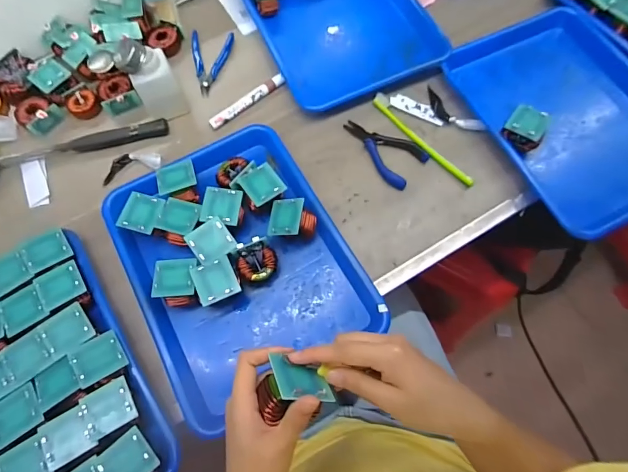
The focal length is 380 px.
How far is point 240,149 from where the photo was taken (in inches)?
20.37

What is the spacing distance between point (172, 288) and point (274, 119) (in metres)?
0.281

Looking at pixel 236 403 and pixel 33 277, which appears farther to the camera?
pixel 33 277

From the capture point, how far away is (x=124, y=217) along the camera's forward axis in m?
0.460

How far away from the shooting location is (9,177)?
550 millimetres

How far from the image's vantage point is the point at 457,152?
0.556 metres

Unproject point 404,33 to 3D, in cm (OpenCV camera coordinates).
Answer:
(15.1, -33.6, 63.3)

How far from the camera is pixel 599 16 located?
24.23 inches

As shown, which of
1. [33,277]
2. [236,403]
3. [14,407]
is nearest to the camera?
[236,403]

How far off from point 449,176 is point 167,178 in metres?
0.375

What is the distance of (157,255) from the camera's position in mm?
486

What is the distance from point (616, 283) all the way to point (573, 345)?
0.837 ft

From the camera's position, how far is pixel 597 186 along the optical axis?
1.768ft

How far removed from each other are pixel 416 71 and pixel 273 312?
1.361 ft

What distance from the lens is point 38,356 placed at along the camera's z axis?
406 mm

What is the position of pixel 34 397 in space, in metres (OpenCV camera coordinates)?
(-0.288, 0.167, 0.392)

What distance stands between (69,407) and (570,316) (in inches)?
56.39

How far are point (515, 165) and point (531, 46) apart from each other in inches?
9.16

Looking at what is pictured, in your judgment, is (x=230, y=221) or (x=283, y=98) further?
(x=283, y=98)

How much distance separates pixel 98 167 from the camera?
542 mm

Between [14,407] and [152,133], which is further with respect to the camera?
[152,133]

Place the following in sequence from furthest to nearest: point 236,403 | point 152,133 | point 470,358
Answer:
point 470,358, point 152,133, point 236,403

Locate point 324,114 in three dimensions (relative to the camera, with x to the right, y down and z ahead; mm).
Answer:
(15, -178, 558)
